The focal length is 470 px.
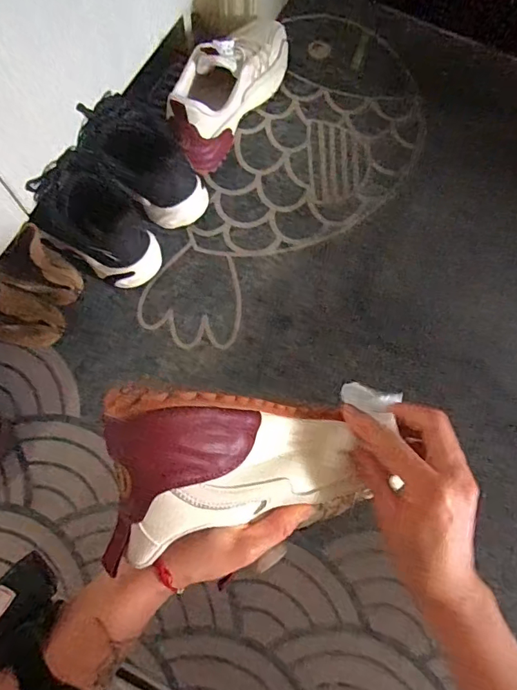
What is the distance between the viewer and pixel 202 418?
11.20 inches

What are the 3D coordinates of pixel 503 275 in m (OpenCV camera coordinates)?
(0.344, -0.098, 0.661)

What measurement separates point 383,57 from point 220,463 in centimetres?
78.1

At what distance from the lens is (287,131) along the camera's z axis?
2.381 ft

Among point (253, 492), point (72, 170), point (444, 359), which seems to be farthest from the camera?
point (444, 359)

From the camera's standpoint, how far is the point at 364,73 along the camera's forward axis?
77.7 cm

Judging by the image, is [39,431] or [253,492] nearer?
[253,492]

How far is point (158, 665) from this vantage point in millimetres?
511

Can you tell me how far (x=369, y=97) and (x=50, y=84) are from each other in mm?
493

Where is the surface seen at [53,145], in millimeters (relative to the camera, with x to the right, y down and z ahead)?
(-235, -229, 540)

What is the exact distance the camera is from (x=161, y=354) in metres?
0.61

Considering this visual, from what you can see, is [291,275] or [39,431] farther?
[291,275]

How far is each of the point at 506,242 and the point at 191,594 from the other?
0.62 m

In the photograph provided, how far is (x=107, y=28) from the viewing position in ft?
1.75

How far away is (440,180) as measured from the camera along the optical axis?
27.71 inches

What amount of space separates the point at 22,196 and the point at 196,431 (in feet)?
1.31

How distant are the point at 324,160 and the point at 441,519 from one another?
0.57 meters

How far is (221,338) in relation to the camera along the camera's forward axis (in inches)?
24.45

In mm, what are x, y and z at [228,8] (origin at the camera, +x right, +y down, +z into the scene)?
(-45, -508, 708)

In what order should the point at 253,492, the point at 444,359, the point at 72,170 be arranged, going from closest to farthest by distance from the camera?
the point at 253,492
the point at 72,170
the point at 444,359

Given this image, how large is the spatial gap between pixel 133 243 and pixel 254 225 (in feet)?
0.59

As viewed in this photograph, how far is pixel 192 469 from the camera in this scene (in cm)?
28.4

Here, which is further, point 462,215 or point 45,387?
point 462,215
